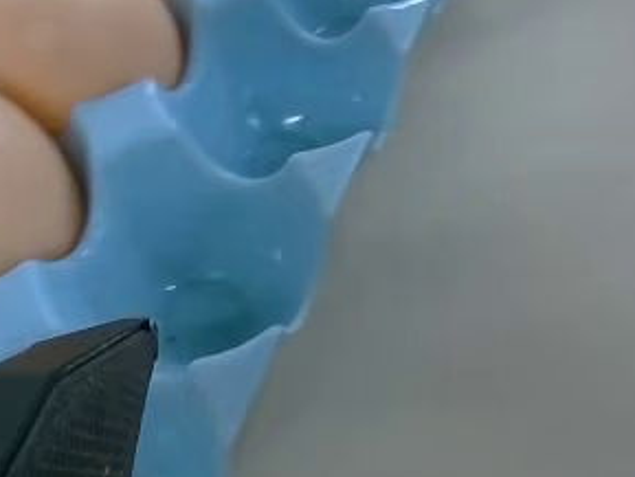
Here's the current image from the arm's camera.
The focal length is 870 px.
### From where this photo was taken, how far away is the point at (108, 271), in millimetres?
177

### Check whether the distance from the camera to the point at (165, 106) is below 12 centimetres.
no

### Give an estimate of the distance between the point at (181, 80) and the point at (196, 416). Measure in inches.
3.7

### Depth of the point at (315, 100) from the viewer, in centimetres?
21.7

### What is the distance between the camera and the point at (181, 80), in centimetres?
21.6

